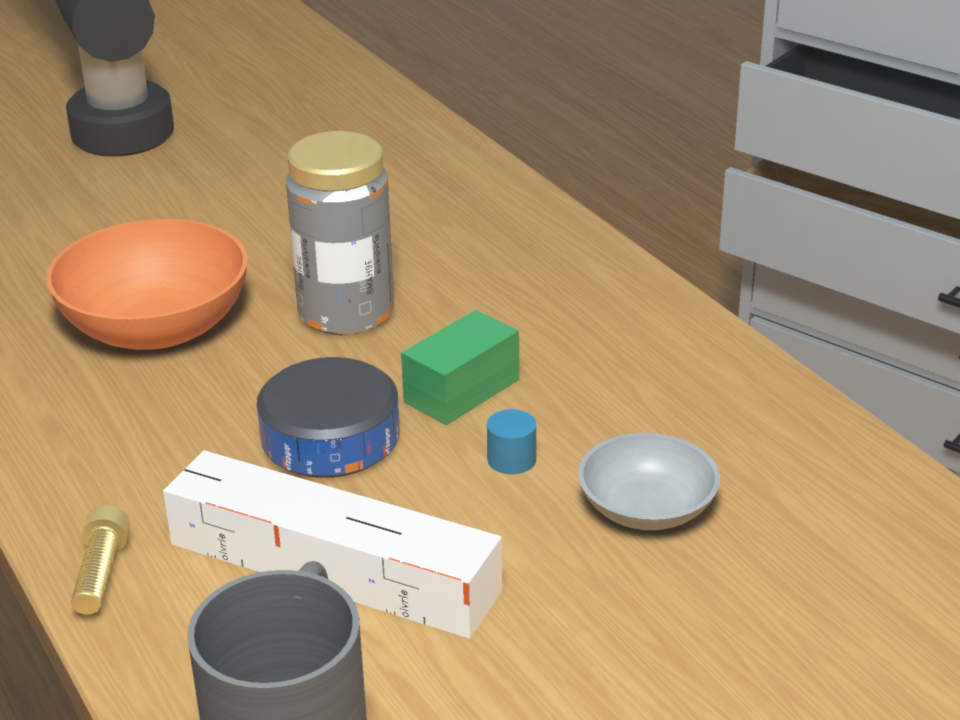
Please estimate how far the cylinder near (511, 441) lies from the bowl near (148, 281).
32.9 cm

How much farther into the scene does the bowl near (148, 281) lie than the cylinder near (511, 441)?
18.8 cm

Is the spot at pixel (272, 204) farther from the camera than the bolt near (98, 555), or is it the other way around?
the spot at pixel (272, 204)

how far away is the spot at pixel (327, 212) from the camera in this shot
104.0 cm

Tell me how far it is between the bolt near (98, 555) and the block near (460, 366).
24.7 cm

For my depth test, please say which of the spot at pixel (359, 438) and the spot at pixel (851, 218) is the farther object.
the spot at pixel (851, 218)

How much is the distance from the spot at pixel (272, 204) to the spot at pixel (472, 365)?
31.9 cm

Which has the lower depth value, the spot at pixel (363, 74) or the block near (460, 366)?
the block near (460, 366)

